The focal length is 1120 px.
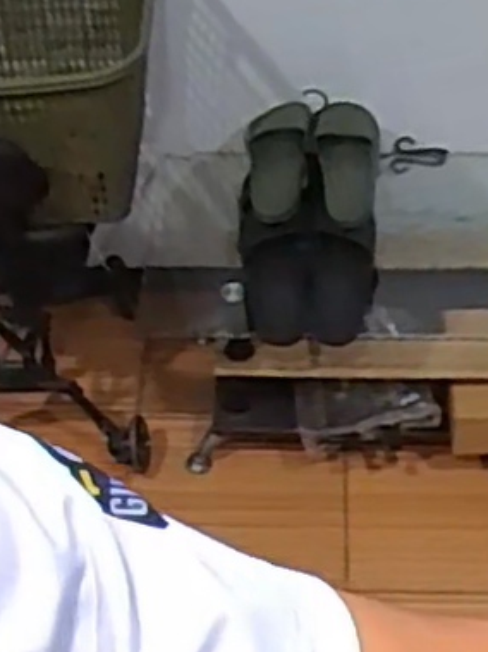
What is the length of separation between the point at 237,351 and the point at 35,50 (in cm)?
61.8

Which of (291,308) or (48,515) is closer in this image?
(48,515)

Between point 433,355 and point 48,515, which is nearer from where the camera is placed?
point 48,515

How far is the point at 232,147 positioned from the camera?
204.6 cm

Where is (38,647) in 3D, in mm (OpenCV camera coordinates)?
(-54, 85, 293)

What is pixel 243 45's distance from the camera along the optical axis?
192.0cm

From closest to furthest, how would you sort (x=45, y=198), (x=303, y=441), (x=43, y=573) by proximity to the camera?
(x=43, y=573)
(x=45, y=198)
(x=303, y=441)

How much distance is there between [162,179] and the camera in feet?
7.059

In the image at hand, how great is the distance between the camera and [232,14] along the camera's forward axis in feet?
6.195

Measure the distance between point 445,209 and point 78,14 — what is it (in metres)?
0.714

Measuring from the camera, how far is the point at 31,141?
1587 millimetres

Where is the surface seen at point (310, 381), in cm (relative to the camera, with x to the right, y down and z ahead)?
(11.2, 9.3, 188.2)

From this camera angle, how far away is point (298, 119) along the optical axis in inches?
71.94

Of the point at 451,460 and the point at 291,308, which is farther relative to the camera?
the point at 451,460

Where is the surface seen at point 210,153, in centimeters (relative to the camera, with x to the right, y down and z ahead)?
(-6.2, -31.8, 207.4)

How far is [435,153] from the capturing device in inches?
81.53

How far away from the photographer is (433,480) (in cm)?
199.0

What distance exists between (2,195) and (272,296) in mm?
448

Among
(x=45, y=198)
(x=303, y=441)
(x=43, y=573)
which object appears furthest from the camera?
(x=303, y=441)

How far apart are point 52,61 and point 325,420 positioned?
0.769m

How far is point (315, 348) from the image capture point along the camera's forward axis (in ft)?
5.965

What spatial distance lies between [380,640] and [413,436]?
1.550 metres

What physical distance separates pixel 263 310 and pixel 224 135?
0.391m
